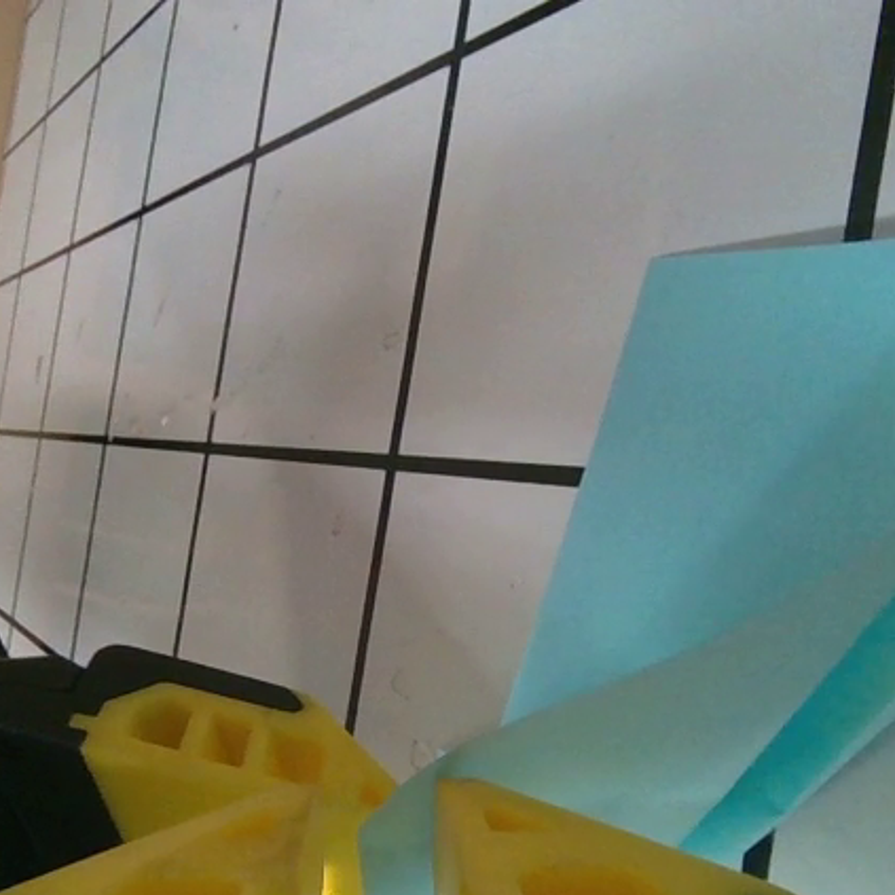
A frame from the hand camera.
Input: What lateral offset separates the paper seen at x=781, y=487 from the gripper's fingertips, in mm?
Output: 62 millimeters right or so.
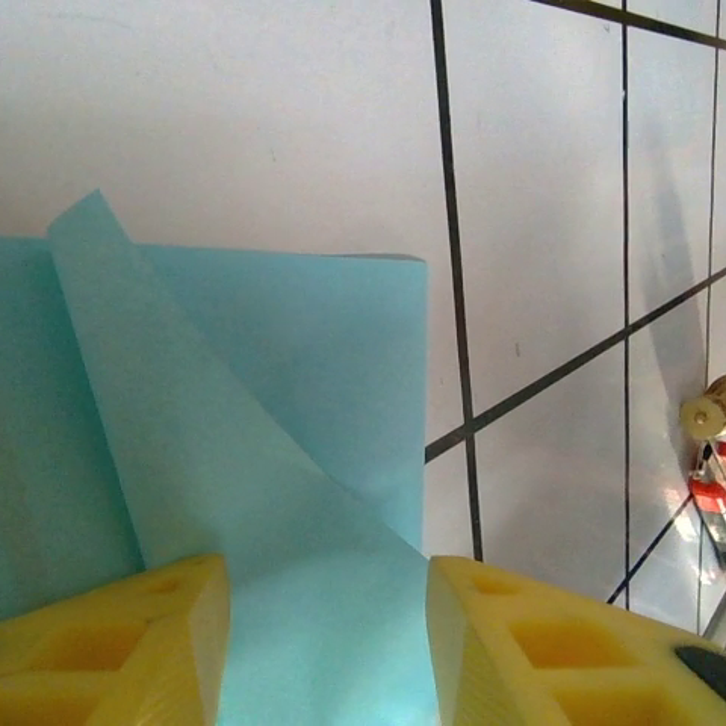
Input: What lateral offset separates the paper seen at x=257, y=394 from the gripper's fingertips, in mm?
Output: 11 millimeters left or so.
